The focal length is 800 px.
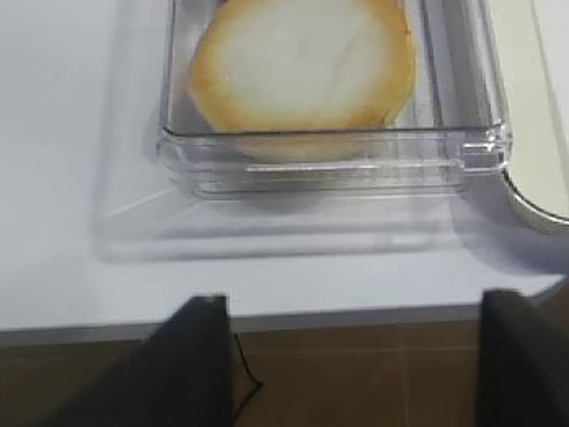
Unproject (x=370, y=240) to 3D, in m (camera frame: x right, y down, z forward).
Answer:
(0.036, 0.011, 0.333)

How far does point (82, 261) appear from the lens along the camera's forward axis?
0.334 meters

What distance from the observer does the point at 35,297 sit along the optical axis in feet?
1.073

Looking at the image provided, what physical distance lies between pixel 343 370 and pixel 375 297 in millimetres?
957

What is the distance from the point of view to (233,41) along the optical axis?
337mm

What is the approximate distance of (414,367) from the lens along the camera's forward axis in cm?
124.7

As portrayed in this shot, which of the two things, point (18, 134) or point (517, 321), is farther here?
point (18, 134)

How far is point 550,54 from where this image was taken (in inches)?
14.87

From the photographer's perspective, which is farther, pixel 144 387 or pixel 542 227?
pixel 542 227

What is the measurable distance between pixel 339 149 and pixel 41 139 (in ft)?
0.474

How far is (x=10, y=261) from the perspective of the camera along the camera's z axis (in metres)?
0.335

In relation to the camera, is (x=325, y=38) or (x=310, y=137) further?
(x=325, y=38)

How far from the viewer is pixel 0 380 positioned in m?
1.248

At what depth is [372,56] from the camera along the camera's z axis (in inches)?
13.02

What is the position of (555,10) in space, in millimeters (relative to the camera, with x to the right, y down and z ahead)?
(136, -102, 391)

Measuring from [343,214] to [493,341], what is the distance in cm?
23.3

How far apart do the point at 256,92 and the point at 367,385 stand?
973 mm
